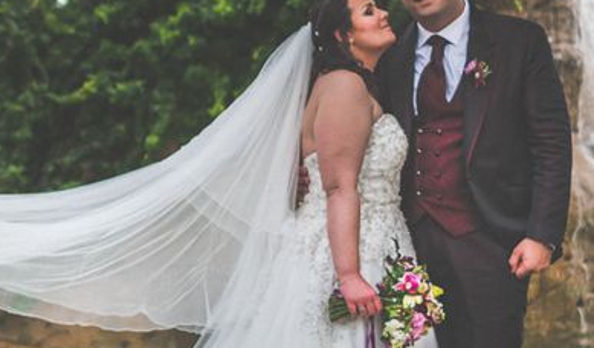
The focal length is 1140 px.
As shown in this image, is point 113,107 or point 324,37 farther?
point 113,107

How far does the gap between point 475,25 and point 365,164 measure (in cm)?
69

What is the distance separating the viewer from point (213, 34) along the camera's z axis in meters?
12.0

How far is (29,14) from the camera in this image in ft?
41.8

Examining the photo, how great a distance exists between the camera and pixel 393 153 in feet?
14.1

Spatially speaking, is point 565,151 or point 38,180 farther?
point 38,180

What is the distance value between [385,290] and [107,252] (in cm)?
107

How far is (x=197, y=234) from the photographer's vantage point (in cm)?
444

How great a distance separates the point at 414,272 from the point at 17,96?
9.37 m

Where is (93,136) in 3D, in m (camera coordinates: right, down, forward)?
(-2.27, -0.42, 12.61)

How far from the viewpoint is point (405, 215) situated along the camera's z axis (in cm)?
444

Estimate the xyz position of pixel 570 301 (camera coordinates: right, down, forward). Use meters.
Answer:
(2.59, 1.23, 11.35)

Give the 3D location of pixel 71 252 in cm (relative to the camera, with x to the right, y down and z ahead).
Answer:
(-86, 30, 427)

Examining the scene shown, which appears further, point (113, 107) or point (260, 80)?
point (113, 107)

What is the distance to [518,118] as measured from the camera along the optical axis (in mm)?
4380

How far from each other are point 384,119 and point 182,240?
0.90m

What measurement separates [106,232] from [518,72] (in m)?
1.66

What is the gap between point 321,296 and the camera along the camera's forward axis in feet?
13.8

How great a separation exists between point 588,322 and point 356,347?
7869 mm

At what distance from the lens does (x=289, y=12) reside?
456 inches

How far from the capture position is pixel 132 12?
491 inches
